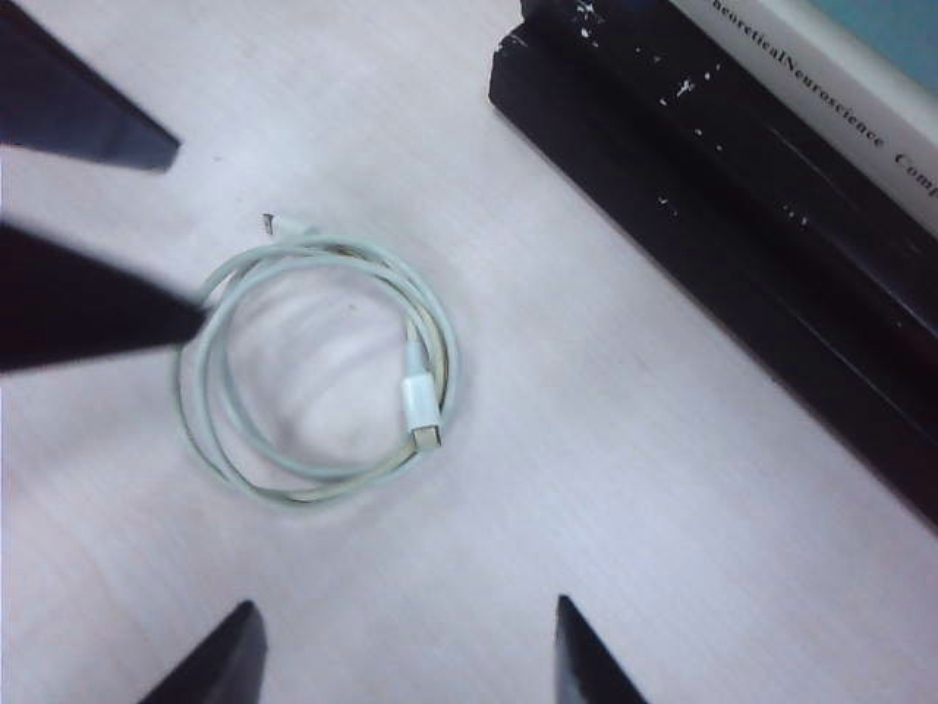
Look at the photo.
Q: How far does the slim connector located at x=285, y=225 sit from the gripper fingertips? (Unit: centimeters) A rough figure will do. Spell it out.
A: Seventeen centimetres.
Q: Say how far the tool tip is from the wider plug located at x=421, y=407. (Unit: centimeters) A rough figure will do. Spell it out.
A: Twelve centimetres.
